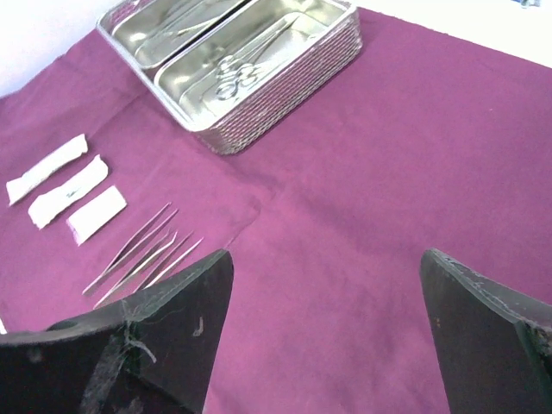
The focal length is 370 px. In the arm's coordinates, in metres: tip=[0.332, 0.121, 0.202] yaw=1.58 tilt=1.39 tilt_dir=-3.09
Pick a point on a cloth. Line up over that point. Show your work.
Cloth: at (460, 151)
Where the gripper would land: (381, 343)
Gap right in the picture ≈ 0.096 m
Gap up in the picture ≈ 0.183 m
Picture right, in the arm's axes = (cos(yaw), sin(yaw)) = (cos(1.58), sin(1.58)) = (-0.009, 1.000)
Picture up, in the arm's axes = (-sin(yaw), cos(yaw)) = (-1.000, -0.009)
Move = gap right * picture right + gap up * picture up = 0.096 * (-0.009, 1.000) + 0.183 * (-1.000, -0.009) = (-0.184, 0.094) m
Goal = tip + move = (0.332, 0.121) + (-0.184, 0.094) = (0.148, 0.215) m
Distance to move = sqrt((-0.184)^2 + 0.094^2) = 0.207 m
Lined up to begin with (within 0.02 m)? 0.207 >= 0.02, so no
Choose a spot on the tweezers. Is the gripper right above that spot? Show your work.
Tweezers: at (142, 237)
Where the gripper would land: (381, 343)
Gap right in the picture ≈ -0.264 m
Gap up in the picture ≈ 0.127 m
Picture right, in the arm's axes = (cos(yaw), sin(yaw)) = (cos(1.58), sin(1.58)) = (-0.009, 1.000)
Picture up, in the arm's axes = (-sin(yaw), cos(yaw)) = (-1.000, -0.009)
Move = gap right * picture right + gap up * picture up = -0.264 * (-0.009, 1.000) + 0.127 * (-1.000, -0.009) = (-0.125, -0.265) m
Goal = tip + move = (0.332, 0.121) + (-0.125, -0.265) = (0.207, -0.144) m
Distance to move = sqrt((-0.125)^2 + (-0.265)^2) = 0.293 m
Lined up (within 0.02 m)? 0.293 >= 0.02, so no
